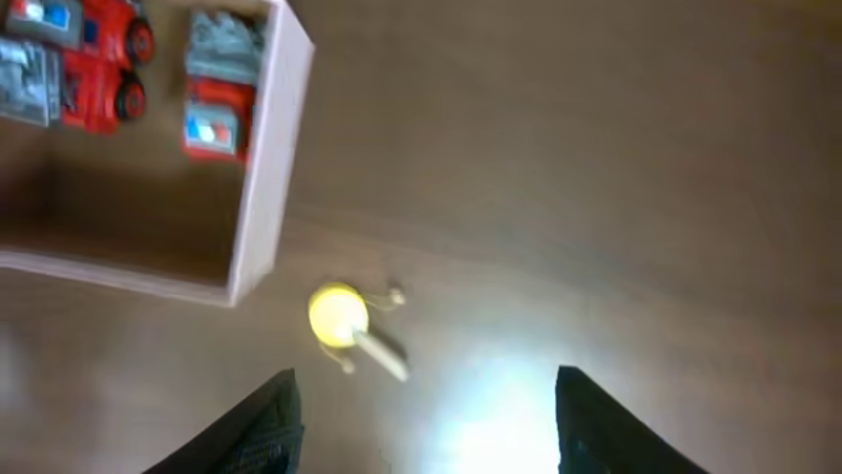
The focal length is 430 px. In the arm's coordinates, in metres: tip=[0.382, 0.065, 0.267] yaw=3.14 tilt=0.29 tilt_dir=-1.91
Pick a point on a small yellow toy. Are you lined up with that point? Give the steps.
Small yellow toy: at (340, 316)
Where the gripper would land: (387, 225)
Gap right in the picture: about -0.042 m
Gap up in the picture: about -0.079 m
Picture right, in the arm's axes = (cos(yaw), sin(yaw)) = (cos(3.14), sin(3.14)) = (-1.000, 0.002)
Picture up, in the arm's axes = (-sin(yaw), cos(yaw)) = (-0.002, -1.000)
Move = gap right * picture right + gap up * picture up = -0.042 * (-1.000, 0.002) + (-0.079) * (-0.002, -1.000) = (0.042, 0.079) m
New position = tip + move = (0.382, 0.065) + (0.042, 0.079) = (0.424, 0.144) m
Length of the move = sqrt(0.042^2 + 0.079^2) = 0.089 m
Lined up (within 0.02 m)? 0.089 >= 0.02, so no
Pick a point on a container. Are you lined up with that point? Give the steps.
Container: at (270, 158)
Where the gripper would land: (387, 225)
Gap right in the picture: about -0.081 m
Gap up in the picture: about 0.055 m
Picture right, in the arm's axes = (cos(yaw), sin(yaw)) = (cos(3.14), sin(3.14)) = (-1.000, 0.002)
Picture up, in the arm's axes = (-sin(yaw), cos(yaw)) = (-0.002, -1.000)
Move = gap right * picture right + gap up * picture up = -0.081 * (-1.000, 0.002) + 0.055 * (-0.002, -1.000) = (0.081, -0.055) m
New position = tip + move = (0.382, 0.065) + (0.081, -0.055) = (0.463, 0.010) m
Length of the move = sqrt(0.081^2 + (-0.055)^2) = 0.098 m
Lined up (within 0.02 m)? 0.098 >= 0.02, so no
